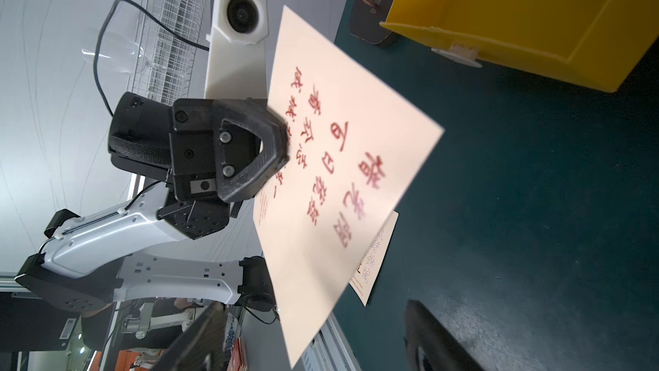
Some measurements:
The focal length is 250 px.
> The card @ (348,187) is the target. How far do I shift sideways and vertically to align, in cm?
1.4 to the right, 4.5 up
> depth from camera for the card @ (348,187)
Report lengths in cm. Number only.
8.8
